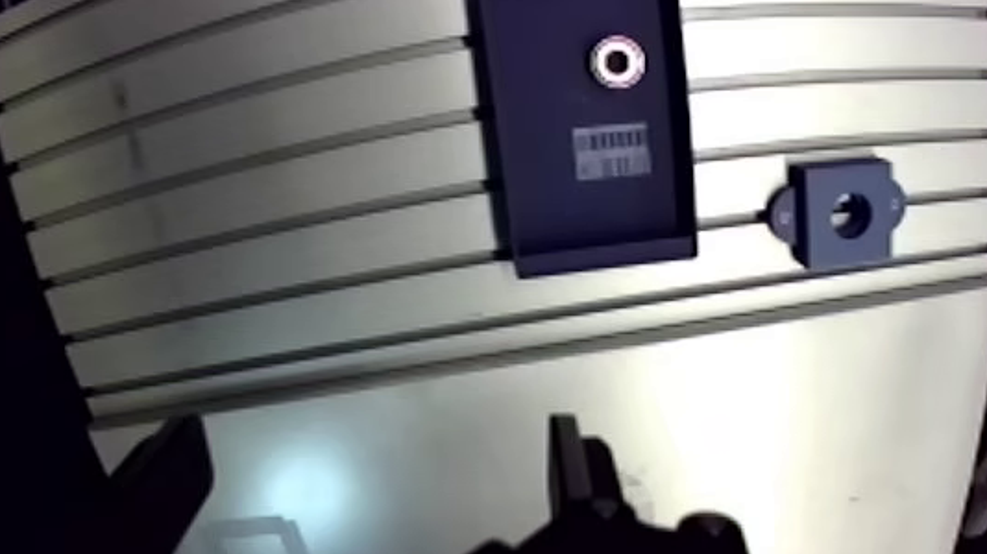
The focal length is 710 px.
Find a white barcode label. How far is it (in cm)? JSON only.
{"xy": [609, 144], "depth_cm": 45.6}
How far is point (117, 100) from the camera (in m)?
0.432
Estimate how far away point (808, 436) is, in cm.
55.5
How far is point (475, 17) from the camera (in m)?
0.418
